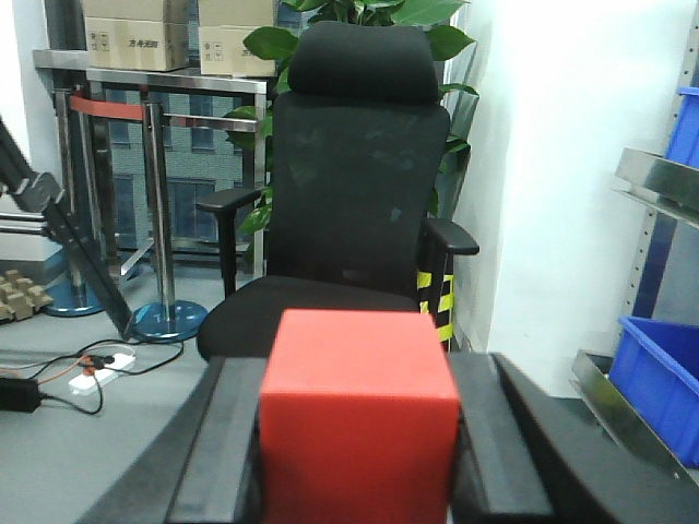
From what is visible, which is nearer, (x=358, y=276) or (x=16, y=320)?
(x=358, y=276)

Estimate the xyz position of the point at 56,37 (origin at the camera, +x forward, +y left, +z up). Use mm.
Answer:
(2325, 1265, 882)

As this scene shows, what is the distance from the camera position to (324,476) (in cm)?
8.2

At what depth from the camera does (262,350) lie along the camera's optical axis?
3.773 feet

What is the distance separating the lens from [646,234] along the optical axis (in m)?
1.385

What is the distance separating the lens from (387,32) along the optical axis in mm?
1434

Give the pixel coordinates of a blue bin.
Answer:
(655, 372)

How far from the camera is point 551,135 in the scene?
1.406 metres

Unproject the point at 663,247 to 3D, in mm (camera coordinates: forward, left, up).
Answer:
(1368, -786, -11)

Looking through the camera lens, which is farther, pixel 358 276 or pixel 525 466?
pixel 358 276

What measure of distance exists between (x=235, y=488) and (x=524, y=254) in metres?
1.514

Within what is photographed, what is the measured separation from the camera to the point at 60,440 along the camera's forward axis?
1493 mm

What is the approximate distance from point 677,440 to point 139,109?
178.7 cm

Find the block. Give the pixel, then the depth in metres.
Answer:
[359, 409], 0.078 metres

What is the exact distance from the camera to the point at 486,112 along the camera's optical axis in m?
1.711

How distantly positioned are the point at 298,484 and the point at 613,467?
4.4 cm

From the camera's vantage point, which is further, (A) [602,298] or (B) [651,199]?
(A) [602,298]

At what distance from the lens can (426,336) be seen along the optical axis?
9.4 centimetres

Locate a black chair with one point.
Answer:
[355, 186]

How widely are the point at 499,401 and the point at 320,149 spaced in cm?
142.9
